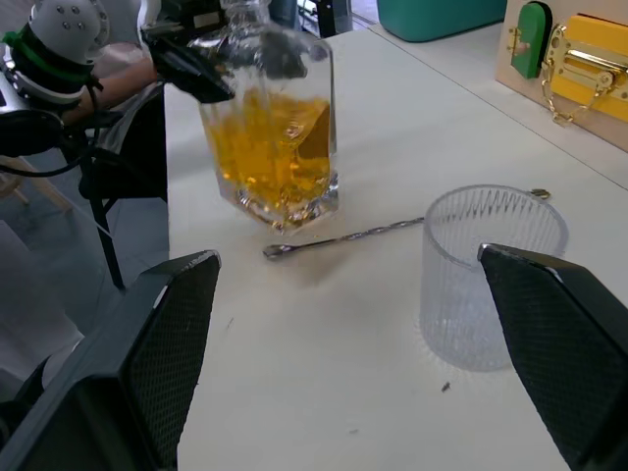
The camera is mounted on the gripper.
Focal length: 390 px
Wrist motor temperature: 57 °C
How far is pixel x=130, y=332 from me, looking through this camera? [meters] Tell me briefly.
0.061 m, roughly.
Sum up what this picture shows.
It shows a robot's view of a white table with a bottle of amber liquid, a twisted-handled spoon and a clear cup, while another robotic gripper reaches the bottle.
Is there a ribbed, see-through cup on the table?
Yes, a clear ribbed cup is standing on the table.
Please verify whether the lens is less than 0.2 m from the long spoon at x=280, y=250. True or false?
false
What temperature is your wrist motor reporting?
My wrist motor is reporting 57 °C.
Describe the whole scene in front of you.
A white table holds a clear ribbed cup, a long metal spoon with a twisted handle, and a square glass bottle with amber liquid in it. Another robotic gripper is at the bottle, and a wooden board with green and yellow latch pieces is at the upper right. My own dark gripper fingers come in from the lower left and the right.
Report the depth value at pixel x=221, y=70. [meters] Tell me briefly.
Maybe 0.242 m.
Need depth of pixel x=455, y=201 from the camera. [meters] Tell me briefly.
Around 0.223 m.
